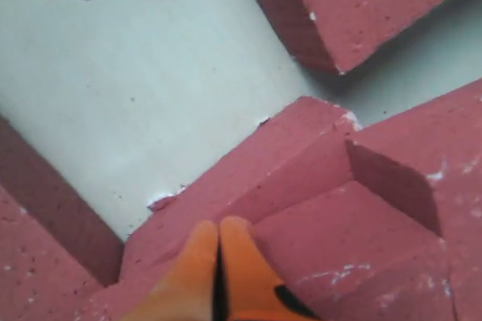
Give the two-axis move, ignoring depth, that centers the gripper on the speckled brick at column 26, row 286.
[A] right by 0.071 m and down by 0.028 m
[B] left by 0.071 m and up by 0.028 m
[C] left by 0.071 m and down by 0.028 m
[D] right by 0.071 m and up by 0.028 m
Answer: C
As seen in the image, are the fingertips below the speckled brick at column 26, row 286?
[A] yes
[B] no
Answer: B
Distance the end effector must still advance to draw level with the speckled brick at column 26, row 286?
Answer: 0.018 m.
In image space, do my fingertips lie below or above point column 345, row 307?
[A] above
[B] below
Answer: A
